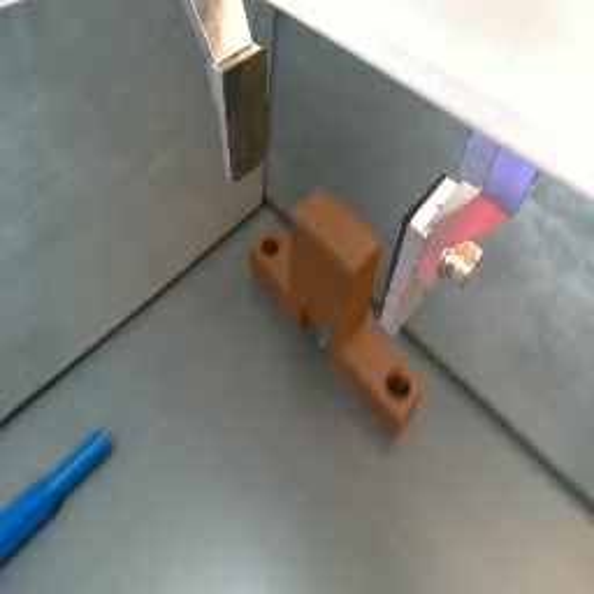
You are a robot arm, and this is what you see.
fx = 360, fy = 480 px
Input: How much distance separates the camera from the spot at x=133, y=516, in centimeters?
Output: The camera is 26.1 cm from the spot at x=133, y=516.
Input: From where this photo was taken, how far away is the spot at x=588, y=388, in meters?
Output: I'd estimate 0.259 m.
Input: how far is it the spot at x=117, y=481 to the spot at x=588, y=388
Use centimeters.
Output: ~35.0 cm
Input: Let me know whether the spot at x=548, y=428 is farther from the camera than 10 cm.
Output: Yep.
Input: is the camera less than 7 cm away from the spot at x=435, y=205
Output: Nope.
